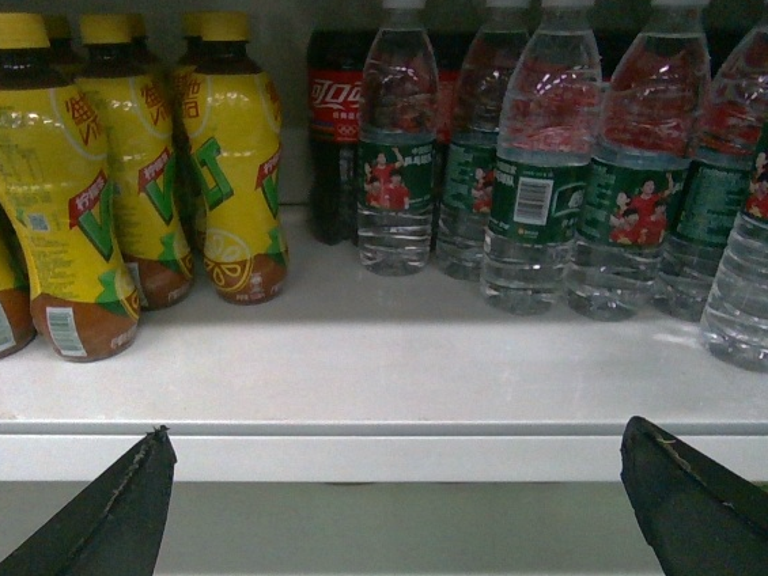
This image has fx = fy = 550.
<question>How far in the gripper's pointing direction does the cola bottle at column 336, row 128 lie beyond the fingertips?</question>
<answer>About 416 millimetres</answer>
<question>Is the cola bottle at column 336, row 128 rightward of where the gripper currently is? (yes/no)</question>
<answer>No</answer>
